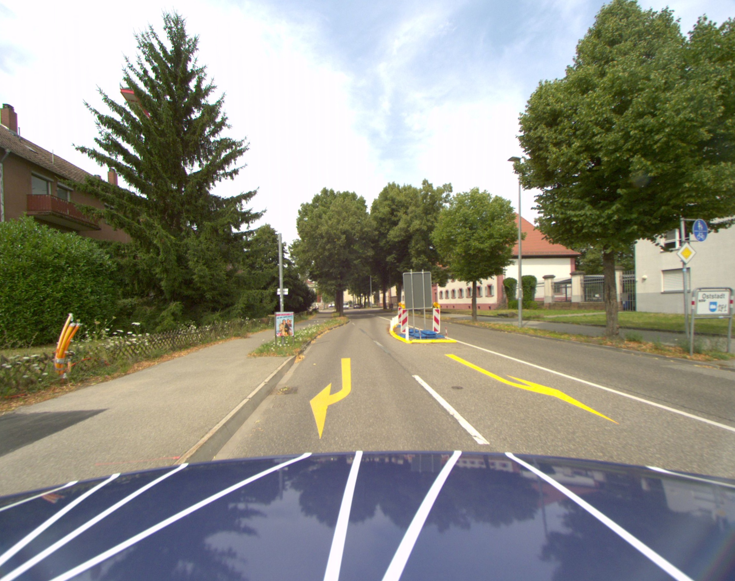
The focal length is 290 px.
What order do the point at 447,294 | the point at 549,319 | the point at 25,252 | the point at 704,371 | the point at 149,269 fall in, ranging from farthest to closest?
the point at 447,294
the point at 549,319
the point at 149,269
the point at 25,252
the point at 704,371

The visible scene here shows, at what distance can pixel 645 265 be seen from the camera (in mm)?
20977

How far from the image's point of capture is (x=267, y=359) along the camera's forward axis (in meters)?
8.25

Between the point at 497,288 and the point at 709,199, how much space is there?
32907mm

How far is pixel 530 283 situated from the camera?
108ft

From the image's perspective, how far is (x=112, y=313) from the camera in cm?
1268

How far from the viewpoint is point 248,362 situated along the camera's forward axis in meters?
8.00

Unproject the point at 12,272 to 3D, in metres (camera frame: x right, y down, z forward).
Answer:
(-12.34, -0.62, 9.80)

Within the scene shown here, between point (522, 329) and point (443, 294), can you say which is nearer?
point (522, 329)

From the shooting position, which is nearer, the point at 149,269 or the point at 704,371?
the point at 704,371

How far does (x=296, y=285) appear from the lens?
40.0 m

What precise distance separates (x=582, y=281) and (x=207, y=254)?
29.7 metres

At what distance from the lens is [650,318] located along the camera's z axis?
17435 mm

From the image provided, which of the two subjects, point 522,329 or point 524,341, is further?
point 522,329

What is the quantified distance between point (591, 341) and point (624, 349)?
217cm

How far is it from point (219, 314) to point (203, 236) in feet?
14.5

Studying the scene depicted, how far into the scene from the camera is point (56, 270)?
10.6 meters

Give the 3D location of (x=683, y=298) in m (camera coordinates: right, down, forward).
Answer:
(19.65, 0.55, 18.74)

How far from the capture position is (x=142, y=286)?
48.0 feet

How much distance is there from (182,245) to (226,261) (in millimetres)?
2861

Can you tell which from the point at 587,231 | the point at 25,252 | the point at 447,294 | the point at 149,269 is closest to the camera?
the point at 587,231

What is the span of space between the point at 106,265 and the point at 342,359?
11.6 meters

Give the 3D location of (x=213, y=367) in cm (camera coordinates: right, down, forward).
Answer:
(-401, 200, 734)
